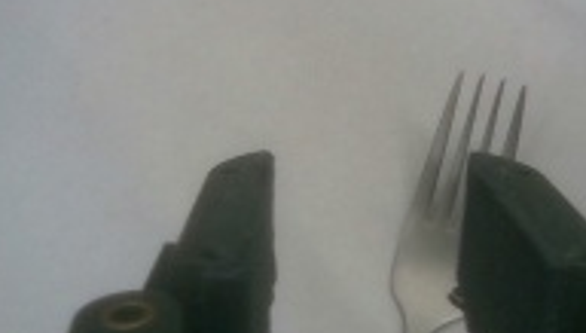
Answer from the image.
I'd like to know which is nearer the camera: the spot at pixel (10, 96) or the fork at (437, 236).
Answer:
The fork at (437, 236).
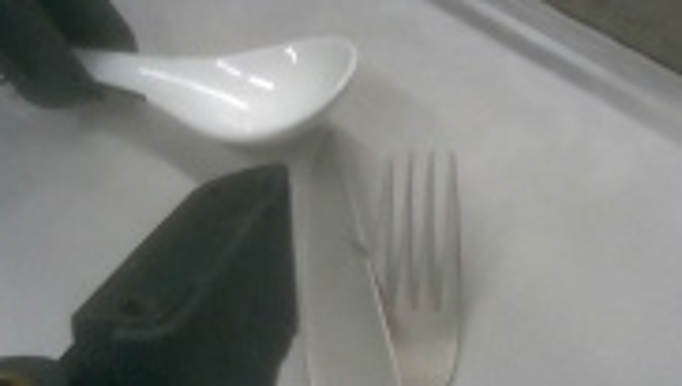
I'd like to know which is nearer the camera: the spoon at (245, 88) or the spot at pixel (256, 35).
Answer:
The spoon at (245, 88).
